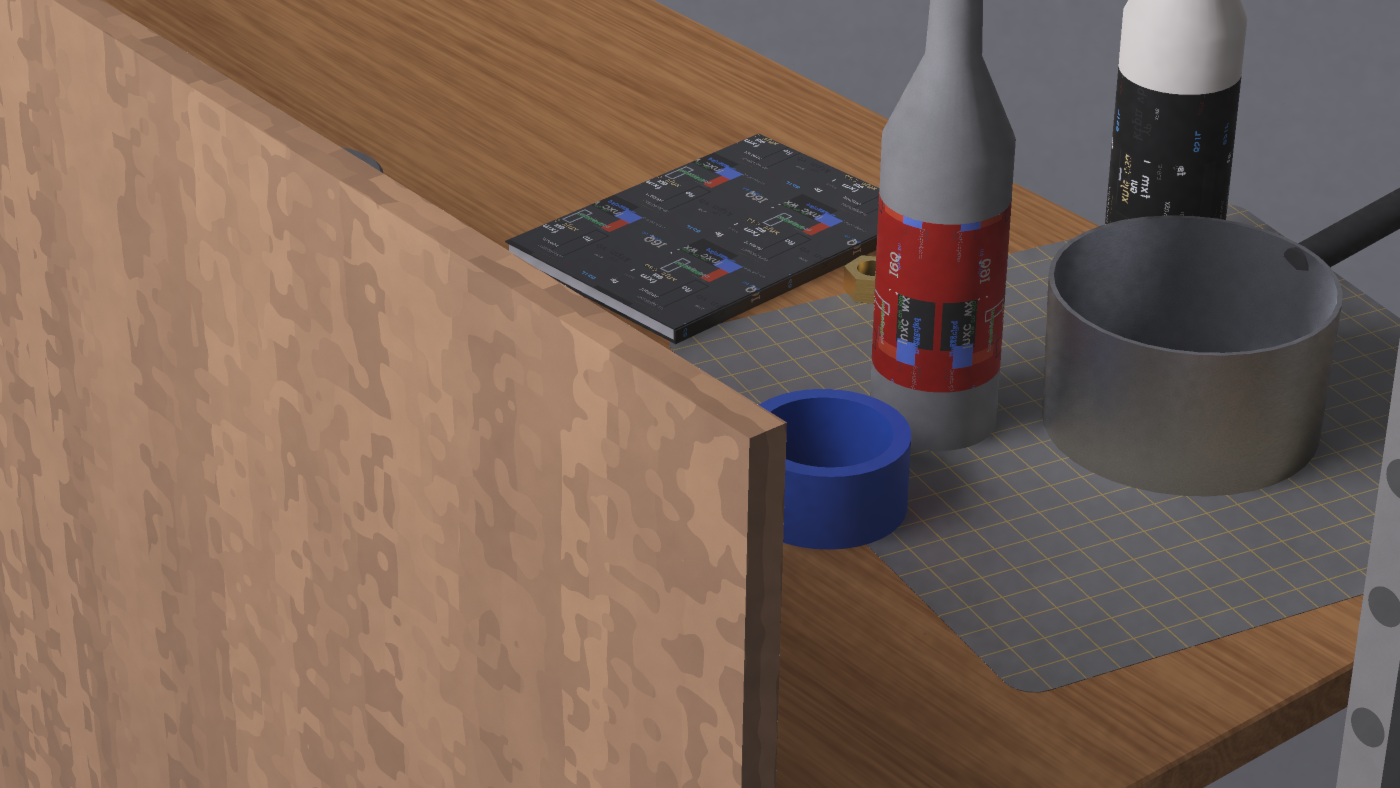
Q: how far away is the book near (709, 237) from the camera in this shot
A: around 2.09 metres
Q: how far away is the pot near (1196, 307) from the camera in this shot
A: around 1.97 metres
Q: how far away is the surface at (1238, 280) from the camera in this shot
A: around 1.95 metres
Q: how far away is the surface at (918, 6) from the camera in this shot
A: around 4.00 metres
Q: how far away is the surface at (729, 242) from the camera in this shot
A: around 2.08 metres
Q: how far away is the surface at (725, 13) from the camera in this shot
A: around 3.97 metres
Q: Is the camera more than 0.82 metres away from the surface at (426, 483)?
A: yep
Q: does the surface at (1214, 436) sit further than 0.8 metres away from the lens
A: yep
